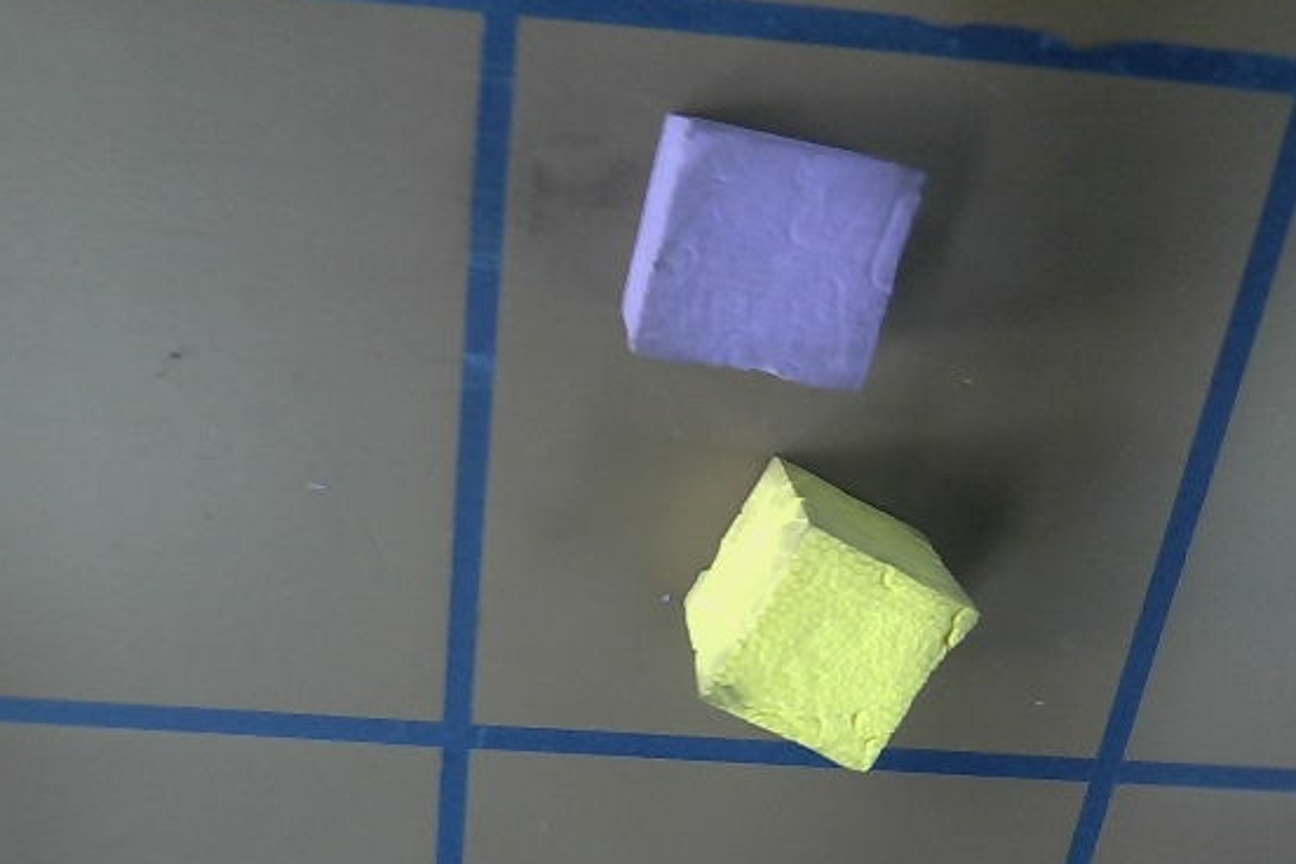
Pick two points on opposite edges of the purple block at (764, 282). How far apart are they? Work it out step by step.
Real size ≈ 5.8 cm
Edge pixels: (745, 369), (796, 139)
Size in the image = √((796 - 745)² + (369 - 139)²) = 236 px
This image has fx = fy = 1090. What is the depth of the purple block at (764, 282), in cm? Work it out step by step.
Depth = focal length × real size / size in the image = 1090 × 5.8 / 236 = 26.8 cm
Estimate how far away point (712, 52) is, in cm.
31.3
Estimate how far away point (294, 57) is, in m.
0.310
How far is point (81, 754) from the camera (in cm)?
39.3
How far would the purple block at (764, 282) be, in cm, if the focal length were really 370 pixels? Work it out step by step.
Depth = focal length × real size / size in the image = 370 × 5.8 / 236 = 9.1 cm
